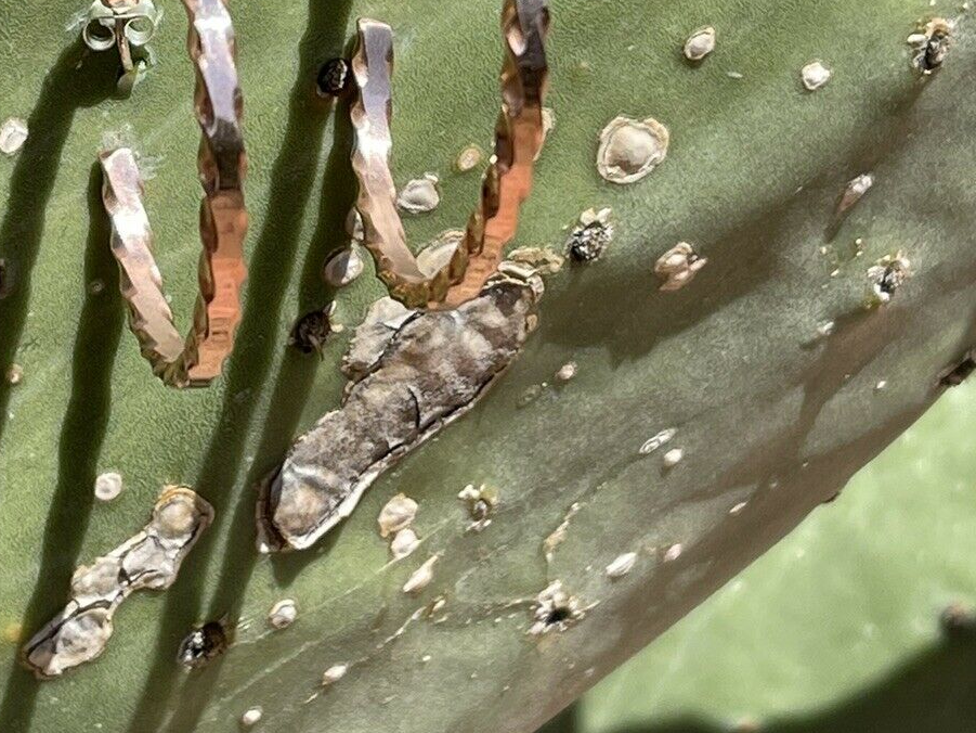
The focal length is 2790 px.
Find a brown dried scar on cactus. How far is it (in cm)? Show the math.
Location: (395, 400)
Endpoints: (261, 535), (534, 268)
Size in the image = sqrt((534 - 261)**2 + (535 - 268)**2) = 382 px
True size ~ 2.9 cm
Depth = focal length * true size / size in the image = 2790 * 2.9 / 382 = 21.2 cm
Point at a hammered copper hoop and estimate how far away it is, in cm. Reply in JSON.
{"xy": [513, 77], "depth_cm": 17.3}
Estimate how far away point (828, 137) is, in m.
0.215
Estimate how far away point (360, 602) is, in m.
0.220
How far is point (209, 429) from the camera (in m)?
0.207
